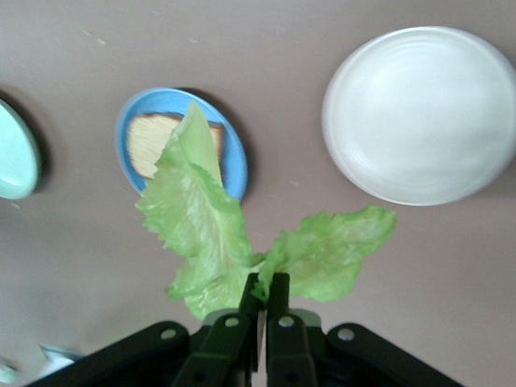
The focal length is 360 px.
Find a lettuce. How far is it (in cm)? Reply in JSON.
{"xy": [186, 205], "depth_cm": 15.4}
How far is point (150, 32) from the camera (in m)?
0.465
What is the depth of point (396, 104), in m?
0.404
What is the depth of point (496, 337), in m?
0.496
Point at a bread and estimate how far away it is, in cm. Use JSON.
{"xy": [149, 130], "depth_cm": 48.9}
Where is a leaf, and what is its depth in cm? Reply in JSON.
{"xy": [322, 255], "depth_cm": 15.7}
